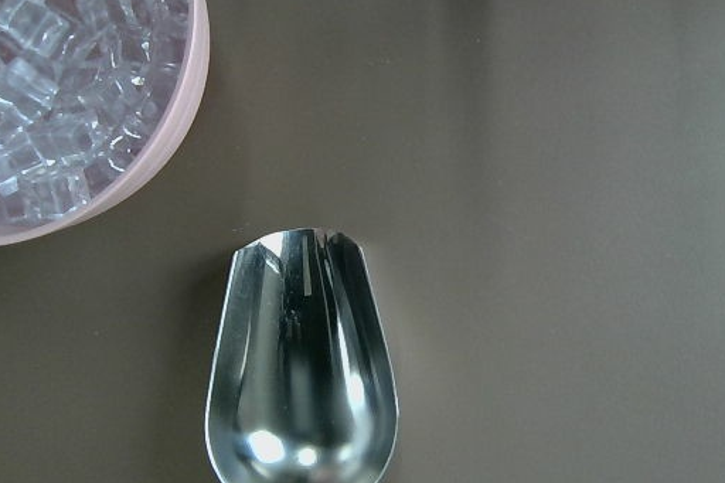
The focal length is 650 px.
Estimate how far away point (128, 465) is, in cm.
36.9
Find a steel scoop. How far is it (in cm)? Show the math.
Location: (302, 405)
Opposite edges: (210, 388), (397, 415)
Size in the image = √((397 - 210)² + (415 - 388)²) = 189 px
True size ≈ 9.5 cm
Depth = focal length · true size / size in the image = 650 · 9.5 / 189 = 32.7 cm
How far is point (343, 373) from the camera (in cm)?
33.6
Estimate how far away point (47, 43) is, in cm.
32.3
